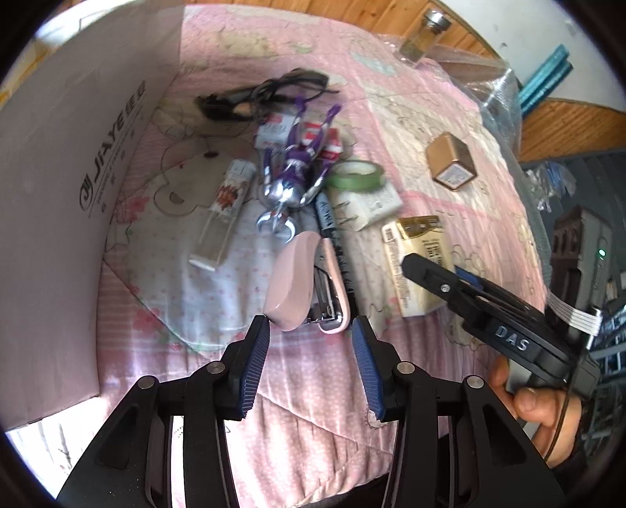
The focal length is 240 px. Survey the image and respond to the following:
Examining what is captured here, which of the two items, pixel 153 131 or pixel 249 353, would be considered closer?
pixel 249 353

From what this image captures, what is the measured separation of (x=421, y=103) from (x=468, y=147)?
4.74 inches

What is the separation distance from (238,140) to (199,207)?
68 mm

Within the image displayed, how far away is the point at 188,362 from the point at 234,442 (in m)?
0.06

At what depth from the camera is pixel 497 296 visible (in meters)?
0.15

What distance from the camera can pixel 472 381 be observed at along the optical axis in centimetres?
6.2

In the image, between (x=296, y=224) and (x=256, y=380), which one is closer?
(x=256, y=380)

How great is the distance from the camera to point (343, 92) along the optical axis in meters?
0.24

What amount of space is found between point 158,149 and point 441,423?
1.068 feet

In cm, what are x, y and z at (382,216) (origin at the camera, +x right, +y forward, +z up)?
(5.5, 17.6, 3.3)

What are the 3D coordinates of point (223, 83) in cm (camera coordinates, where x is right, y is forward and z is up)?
(-8.8, 18.7, 18.1)

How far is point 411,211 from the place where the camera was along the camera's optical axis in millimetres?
211

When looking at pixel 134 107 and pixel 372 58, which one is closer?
pixel 134 107

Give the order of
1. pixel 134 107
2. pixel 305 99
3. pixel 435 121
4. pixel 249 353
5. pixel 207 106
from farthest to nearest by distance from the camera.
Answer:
pixel 435 121, pixel 305 99, pixel 207 106, pixel 134 107, pixel 249 353

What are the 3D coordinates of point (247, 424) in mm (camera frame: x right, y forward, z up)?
(-36, 113, -96)

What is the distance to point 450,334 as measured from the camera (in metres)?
0.18

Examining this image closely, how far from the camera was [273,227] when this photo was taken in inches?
6.19

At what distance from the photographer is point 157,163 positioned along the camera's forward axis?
0.14m

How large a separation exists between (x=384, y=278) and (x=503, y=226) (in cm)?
29.7

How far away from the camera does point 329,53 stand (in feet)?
0.93

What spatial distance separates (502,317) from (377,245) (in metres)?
0.11

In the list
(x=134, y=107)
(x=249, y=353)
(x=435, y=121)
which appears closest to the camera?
(x=249, y=353)

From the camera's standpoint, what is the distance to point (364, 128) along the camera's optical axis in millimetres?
229
